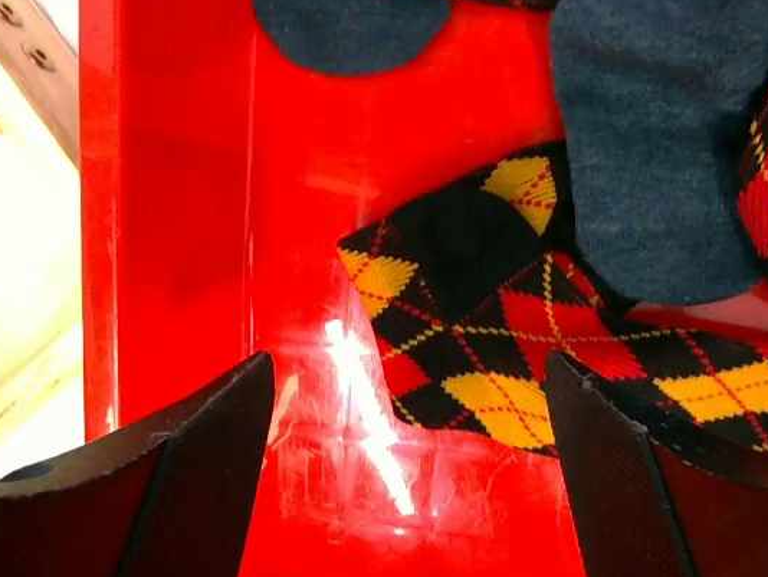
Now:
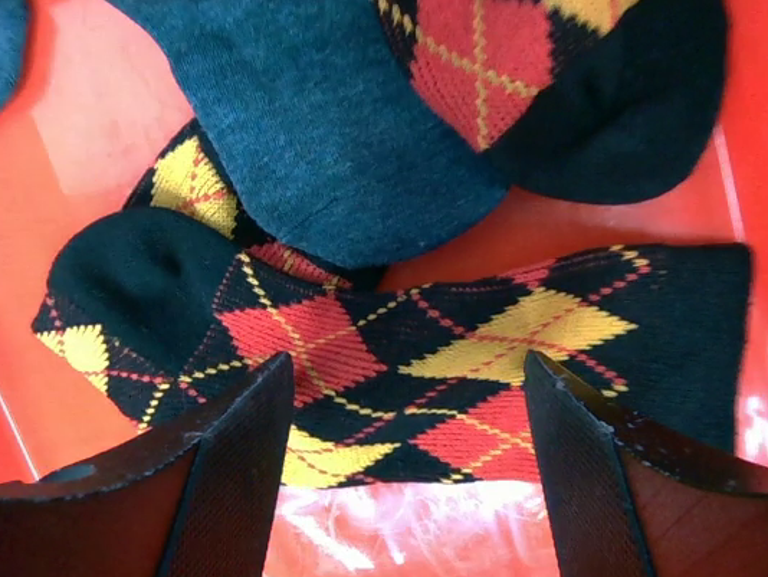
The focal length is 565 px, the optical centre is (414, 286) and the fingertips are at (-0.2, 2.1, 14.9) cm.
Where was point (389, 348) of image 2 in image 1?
[651, 362]
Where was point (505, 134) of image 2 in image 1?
out of view
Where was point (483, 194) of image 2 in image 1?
[739, 282]
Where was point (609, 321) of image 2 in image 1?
out of view
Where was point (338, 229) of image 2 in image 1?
[633, 266]
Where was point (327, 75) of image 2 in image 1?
[667, 158]
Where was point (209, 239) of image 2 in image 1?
[527, 234]
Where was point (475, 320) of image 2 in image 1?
[723, 365]
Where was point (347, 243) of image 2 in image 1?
[634, 279]
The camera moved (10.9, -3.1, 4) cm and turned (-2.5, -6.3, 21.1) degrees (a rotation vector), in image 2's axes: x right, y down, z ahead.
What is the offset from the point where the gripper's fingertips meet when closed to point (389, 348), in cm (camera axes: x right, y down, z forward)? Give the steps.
Same point in image 1: (651, 362)
Lens distortion: small
Without the rotation = (651, 362) rotated by (2.5, 6.3, -21.1) degrees = (734, 234)
Disparity in x = 734 - 389 = 345 px
Pixels from centre = 734 - 414 = 320 px
Depth = (focal length * move right - pixels from centre * move ahead) / disparity = (565 * 10.9 - 320 * 4) / 345 = (6158.5 - 1280) / 345 = 4878.5 / 345 = 14.1 cm
Right of the camera = (x - centre x) * depth / focal length = (389 - 414) * 14.1 / 565 = -0.6 cm
Down from the camera = (y - centre y) * depth / focal length = (348 - 286) * 14.1 / 565 = 1.5 cm
From the fingertips = (right, down, depth) - fingertips = (-0.6, 1.5, 14.1) - (-0.2, 2.1, 14.9) = (-0.4, -0.6, -0.8) cm
Between the fingers? yes
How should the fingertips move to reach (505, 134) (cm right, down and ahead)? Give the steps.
Same point in image 1: out of view, so can't triangulate
Depth by eye ≈ 13.0 cm
Right of the camera = (x - centre x) * depth / focal length = (505 - 414) * 13.0 / 565 = 2.1 cm
Down from the camera = (y - centre y) * depth / focal length = (134 - 286) * 13.0 / 565 = -3.5 cm
From the fingertips = (right, down, depth) - fingertips = (2.1, -3.5, 13.0) - (-0.2, 2.1, 14.9) = (2.3, -5.6, -1.9) cm
Between the fingers? no
